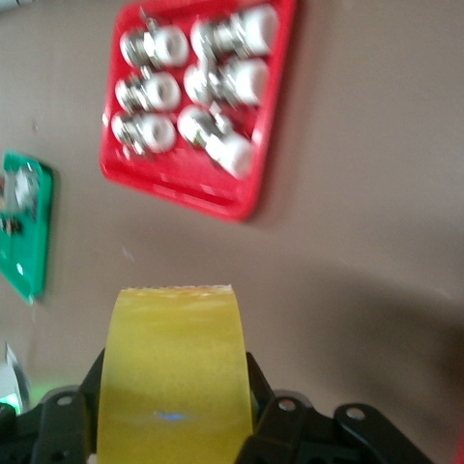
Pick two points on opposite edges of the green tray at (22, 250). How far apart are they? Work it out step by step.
Actual size ≈ 33.7 cm
Edge pixels: (17, 292), (28, 156)
Size in pixels = sqrt((28 - 17)^2 + (292 - 156)^2) = 136 px
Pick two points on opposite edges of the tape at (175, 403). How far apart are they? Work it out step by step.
Actual size ≈ 5.0 cm
Edge pixels: (101, 375), (247, 375)
Size in pixels = 247 - 101 = 146 px
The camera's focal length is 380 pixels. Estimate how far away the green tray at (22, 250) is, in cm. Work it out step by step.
Depth = focal length * actual size / size in pixels = 380 * 33.7 / 136 = 94.2 cm
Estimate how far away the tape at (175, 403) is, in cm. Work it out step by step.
Depth = focal length * actual size / size in pixels = 380 * 5.0 / 146 = 13.0 cm
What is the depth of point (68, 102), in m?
0.759
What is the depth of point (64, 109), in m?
0.775
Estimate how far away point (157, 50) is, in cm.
48.2
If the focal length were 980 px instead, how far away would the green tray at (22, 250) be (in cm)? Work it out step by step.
Depth = focal length * actual size / size in pixels = 980 * 33.7 / 136 = 242.8 cm
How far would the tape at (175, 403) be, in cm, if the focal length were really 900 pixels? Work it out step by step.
Depth = focal length * actual size / size in pixels = 900 * 5.0 / 146 = 30.8 cm
